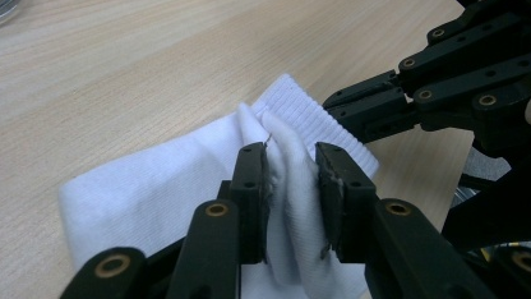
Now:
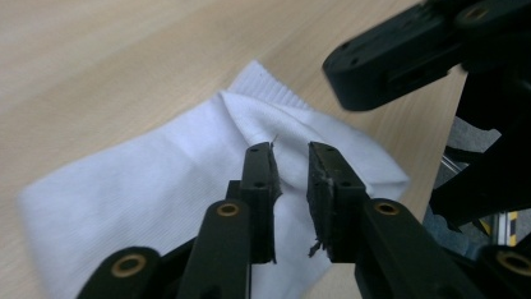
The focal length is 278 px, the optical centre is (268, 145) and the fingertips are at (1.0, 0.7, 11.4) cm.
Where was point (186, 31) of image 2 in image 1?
[220, 38]
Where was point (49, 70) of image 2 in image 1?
[87, 66]
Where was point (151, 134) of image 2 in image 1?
[183, 138]
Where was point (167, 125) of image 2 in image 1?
[199, 130]
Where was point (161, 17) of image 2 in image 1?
[197, 22]
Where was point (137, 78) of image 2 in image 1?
[170, 80]
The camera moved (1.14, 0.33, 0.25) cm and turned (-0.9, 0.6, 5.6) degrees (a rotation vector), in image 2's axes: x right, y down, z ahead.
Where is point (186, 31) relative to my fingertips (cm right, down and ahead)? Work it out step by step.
Match in image 1: (220, 38)
Lens distortion: small
With the camera's turn undone = (220, 38) rotated by (0.9, -0.6, -5.6) degrees = (206, 38)
Parallax in x = 206 - 186 = 20 px
Pixels from centre = 206 - 268 = -62 px
Depth = (focal length · move right - pixels from centre · move ahead) / parallax = (278 · 1.14 - (-62) · 0.25) / 20 = (316.92 - (-15.5)) / 20 = 332.42 / 20 = 16.6 cm
Right of the camera = (x - centre x) · depth / focal length = (186 - 268) · 16.6 / 278 = -4.9 cm
Down from the camera = (y - centre y) · depth / focal length = (31 - 145) · 16.6 / 278 = -6.8 cm
From the fingertips = (right, down, depth) - fingertips = (-4.9, -6.8, 16.6) - (1.0, 0.7, 11.4) = (-5.9, -7.5, 5.2) cm
Between the fingers? no
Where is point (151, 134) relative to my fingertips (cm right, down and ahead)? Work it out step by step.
Match in image 1: (183, 138)
Lens distortion: small
With the camera's turn undone = (183, 138) rotated by (0.9, -0.6, -5.6) degrees = (179, 142)
Parallax in x = 179 - 151 = 28 px
Pixels from centre = 179 - 268 = -89 px
Depth = (focal length · move right - pixels from centre · move ahead) / parallax = (278 · 1.14 - (-89) · 0.25) / 28 = (316.92 - (-22.25)) / 28 = 339.17 / 28 = 12.1 cm
Right of the camera = (x - centre x) · depth / focal length = (151 - 268) · 12.1 / 278 = -5.1 cm
Down from the camera = (y - centre y) · depth / focal length = (134 - 145) · 12.1 / 278 = -0.5 cm
From the fingertips = (right, down, depth) - fingertips = (-5.1, -0.5, 12.1) - (1.0, 0.7, 11.4) = (-6.1, -1.2, 0.7) cm
Between the fingers? no
